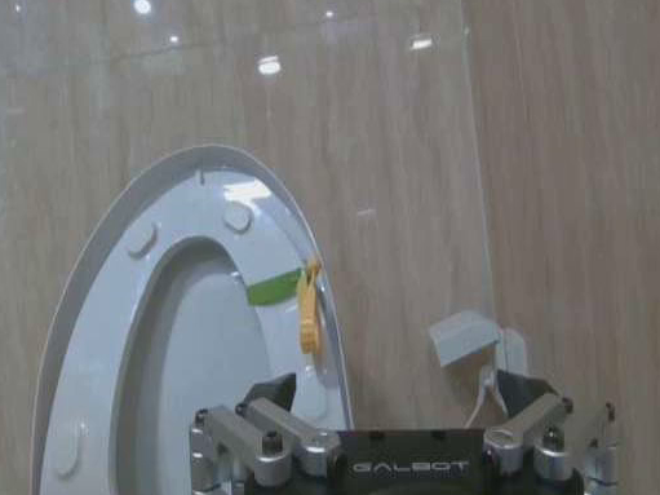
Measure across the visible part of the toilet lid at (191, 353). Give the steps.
Actual span ≈ 37.1 cm
Edges: (44, 353), (341, 353)
Span in the image = 341 − 44 = 297 px
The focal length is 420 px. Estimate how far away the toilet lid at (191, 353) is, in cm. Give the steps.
Depth = focal length × actual span / span in the image = 420 × 37.1 / 297 = 52.5 cm
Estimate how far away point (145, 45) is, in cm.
84.2
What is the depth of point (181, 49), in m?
0.848
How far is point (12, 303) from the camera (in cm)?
82.1
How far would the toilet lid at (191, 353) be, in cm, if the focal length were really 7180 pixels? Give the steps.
Depth = focal length × actual span / span in the image = 7180 × 37.1 / 297 = 896.9 cm
